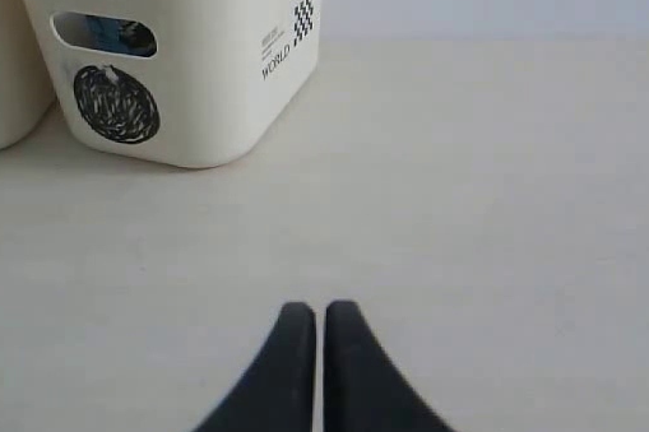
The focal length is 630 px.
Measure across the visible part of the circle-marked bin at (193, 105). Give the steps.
Physical span ≈ 22.9 cm
Edge pixels: (37, 33), (318, 33)
Apparent span = 318 - 37 = 281 px
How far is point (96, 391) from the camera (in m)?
0.313
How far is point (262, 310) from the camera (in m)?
0.356
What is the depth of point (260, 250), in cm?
39.7
